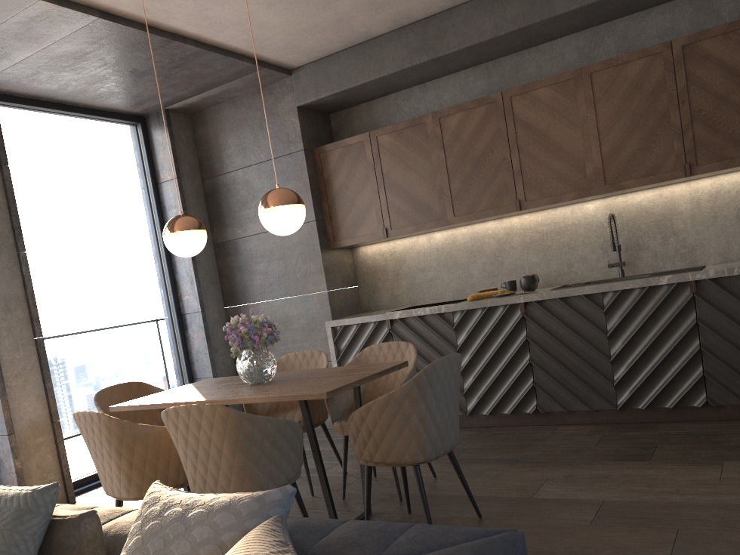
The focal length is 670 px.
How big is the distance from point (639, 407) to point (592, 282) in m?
1.00

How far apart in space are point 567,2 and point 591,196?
127 centimetres

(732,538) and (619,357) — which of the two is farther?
(619,357)

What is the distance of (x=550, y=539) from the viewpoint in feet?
9.08

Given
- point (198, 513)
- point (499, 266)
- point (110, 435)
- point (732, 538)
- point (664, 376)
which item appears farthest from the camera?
point (499, 266)

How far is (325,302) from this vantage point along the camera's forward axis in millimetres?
5695

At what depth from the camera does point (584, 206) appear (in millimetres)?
5026

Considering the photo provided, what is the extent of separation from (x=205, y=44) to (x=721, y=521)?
14.1 ft

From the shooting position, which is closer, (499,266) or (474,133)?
(474,133)

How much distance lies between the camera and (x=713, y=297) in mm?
4114

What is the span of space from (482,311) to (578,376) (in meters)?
0.82

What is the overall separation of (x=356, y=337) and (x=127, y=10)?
280cm

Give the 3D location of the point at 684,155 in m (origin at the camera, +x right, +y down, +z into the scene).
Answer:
(2.02, -0.78, 4.35)

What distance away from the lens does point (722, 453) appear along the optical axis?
11.5 feet

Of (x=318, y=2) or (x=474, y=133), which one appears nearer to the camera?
(x=318, y=2)

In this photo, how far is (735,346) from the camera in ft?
13.3

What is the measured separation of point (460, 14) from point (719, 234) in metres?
2.37

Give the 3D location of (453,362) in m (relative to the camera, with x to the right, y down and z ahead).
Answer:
(0.37, 0.38, 2.97)

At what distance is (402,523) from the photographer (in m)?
1.65

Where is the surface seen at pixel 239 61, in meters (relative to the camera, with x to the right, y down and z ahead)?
(-0.98, -1.62, 5.18)

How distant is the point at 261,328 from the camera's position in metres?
3.51

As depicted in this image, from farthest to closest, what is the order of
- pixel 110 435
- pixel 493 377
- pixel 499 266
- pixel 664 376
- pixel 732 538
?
1. pixel 499 266
2. pixel 493 377
3. pixel 664 376
4. pixel 110 435
5. pixel 732 538

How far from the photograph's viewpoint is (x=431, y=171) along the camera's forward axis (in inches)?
207
